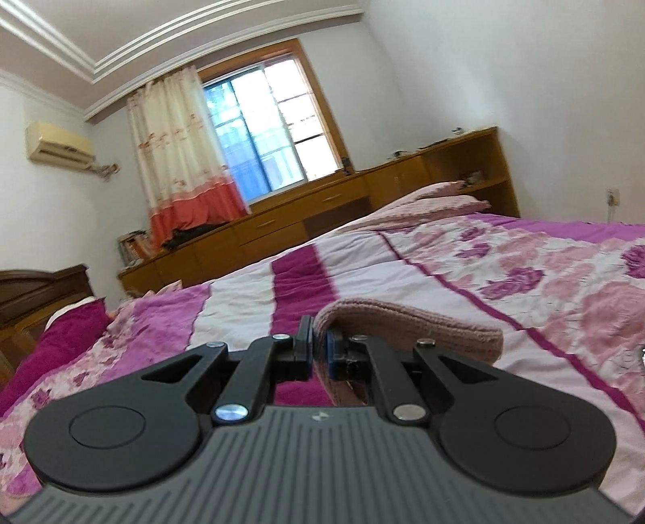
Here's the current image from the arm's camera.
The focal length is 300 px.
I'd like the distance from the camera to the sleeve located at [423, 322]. Roughly 0.12 m.
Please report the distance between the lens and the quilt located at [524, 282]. Roughly 0.42 m.
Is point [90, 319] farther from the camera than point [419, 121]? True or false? False.
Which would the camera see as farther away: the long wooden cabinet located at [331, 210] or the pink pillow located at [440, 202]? The long wooden cabinet.
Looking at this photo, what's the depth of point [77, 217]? Roughly 1.90 m.
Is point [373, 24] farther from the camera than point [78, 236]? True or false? True.
